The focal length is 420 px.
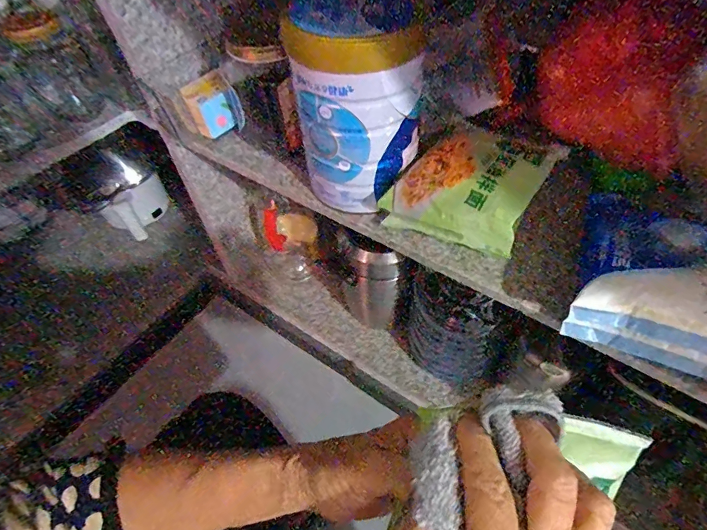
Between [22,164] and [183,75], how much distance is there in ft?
0.81

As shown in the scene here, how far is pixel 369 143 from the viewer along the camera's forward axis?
40.4 centimetres

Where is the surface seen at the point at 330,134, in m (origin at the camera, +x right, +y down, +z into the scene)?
(-0.022, -0.124, 0.402)

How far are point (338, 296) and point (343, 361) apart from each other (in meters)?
0.13

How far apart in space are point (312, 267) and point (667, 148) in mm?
602

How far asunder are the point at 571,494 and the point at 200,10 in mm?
628

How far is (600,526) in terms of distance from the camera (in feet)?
0.61

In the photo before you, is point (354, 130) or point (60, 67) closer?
point (354, 130)

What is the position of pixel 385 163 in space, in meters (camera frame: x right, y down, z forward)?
(0.033, -0.103, 0.425)

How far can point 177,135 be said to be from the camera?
58.3 cm

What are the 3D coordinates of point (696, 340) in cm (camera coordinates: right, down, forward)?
(26.4, 5.8, 31.1)

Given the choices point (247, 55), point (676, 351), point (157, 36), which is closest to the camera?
point (676, 351)

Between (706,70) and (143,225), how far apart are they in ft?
3.24

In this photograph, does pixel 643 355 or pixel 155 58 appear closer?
pixel 643 355

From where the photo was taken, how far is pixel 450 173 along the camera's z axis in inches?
16.07

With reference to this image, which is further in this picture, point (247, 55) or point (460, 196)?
point (247, 55)

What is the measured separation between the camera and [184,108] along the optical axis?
0.54m

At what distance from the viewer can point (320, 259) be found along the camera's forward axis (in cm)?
83.4

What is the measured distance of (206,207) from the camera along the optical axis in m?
0.70

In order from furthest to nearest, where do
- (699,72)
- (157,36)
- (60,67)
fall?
(60,67)
(157,36)
(699,72)

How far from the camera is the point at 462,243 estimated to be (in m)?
0.42

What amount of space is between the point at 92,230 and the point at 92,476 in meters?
0.74

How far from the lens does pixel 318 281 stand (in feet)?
2.73
